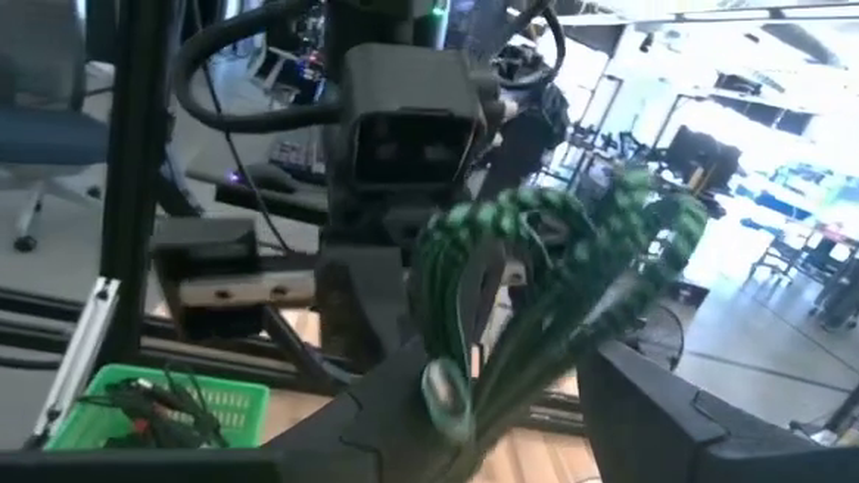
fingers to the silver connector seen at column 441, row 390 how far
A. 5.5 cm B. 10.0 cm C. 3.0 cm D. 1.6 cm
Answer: C
